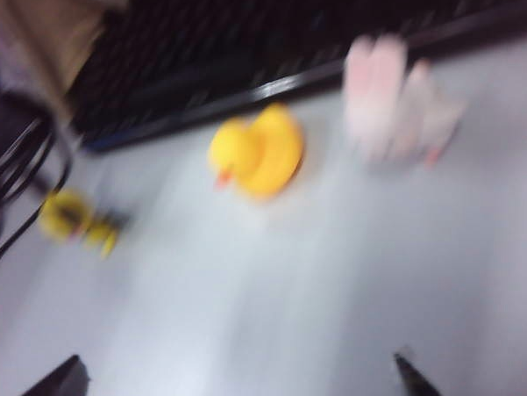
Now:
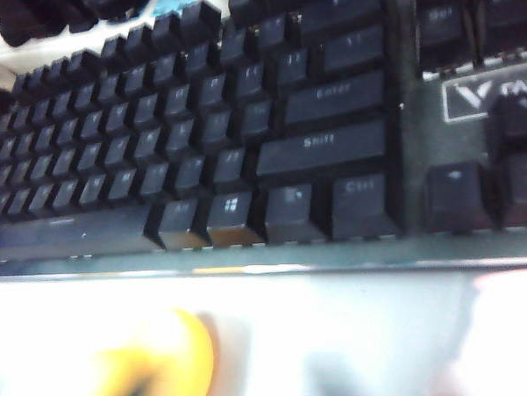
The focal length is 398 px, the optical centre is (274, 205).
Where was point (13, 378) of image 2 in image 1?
[143, 202]
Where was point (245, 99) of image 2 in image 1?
out of view
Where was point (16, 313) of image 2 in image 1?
[139, 165]
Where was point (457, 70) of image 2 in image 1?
out of view
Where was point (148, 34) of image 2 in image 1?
out of view
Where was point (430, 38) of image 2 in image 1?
out of view
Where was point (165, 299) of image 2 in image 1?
hidden
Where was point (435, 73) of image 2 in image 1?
out of view
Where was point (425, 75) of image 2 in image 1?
out of view
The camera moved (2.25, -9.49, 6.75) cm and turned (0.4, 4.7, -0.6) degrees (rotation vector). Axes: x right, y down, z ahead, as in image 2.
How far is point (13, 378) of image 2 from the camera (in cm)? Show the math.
Same point in image 1: (143, 202)
Lens distortion: small
Without the rotation = (143, 202) rotated by (-0.4, -4.7, 0.6) degrees = (106, 203)
Parallax in y = 203 − 378 = -175 px
Pixels from centre = 203 − 205 = -2 px
Depth = (focal length × move down − pixels from centre × move ahead) ÷ parallax = (398 × (-9.49) − (-2) × 6.75) ÷ (-175) = (-3777.02 − (-13.5)) ÷ (-175) = -3763.52 ÷ (-175) = 21.5 cm
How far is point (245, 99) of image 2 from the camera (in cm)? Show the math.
Same point in image 1: out of view, so can't triangulate
Depth ≈ 16.2 cm
